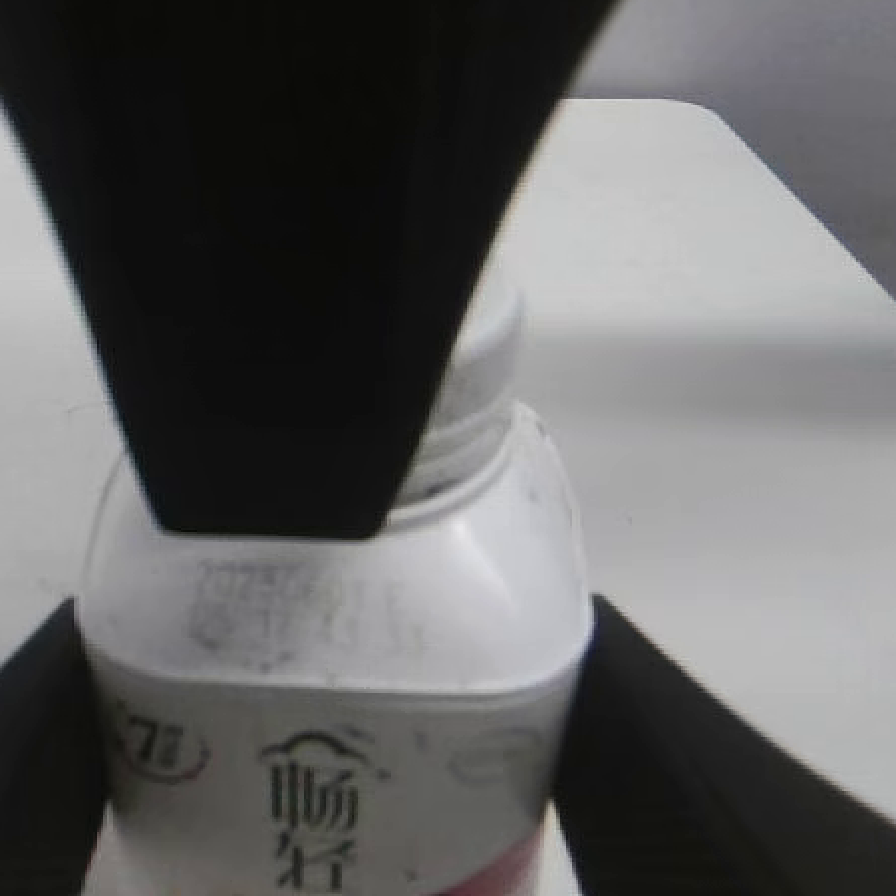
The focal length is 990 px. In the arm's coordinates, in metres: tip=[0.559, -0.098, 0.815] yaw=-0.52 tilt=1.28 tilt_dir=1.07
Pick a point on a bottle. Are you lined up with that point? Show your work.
Bottle: at (331, 677)
Spot straight below the gripper: (332, 672)
Error right in the image ≈ 0.000 m
Error up in the image ≈ -0.015 m
Image right, in the arm's axes = (cos(yaw), sin(yaw)) = (cos(-0.52), sin(-0.52)) = (0.868, -0.497)
Image up, in the arm's axes = (-sin(yaw), cos(yaw)) = (0.497, 0.868)
Move = error right × image right + error up × image up = 0.000 × (0.868, -0.497) + (-0.015) × (0.497, 0.868) = (-0.007, -0.013) m
New position = tip + move = (0.559, -0.098) + (-0.007, -0.013) = (0.552, -0.111) m
Length of the move = √((-0.007)² + (-0.013)²) = 0.015 m
Lined up (within 0.02 m)? 0.015 < 0.02, so yes
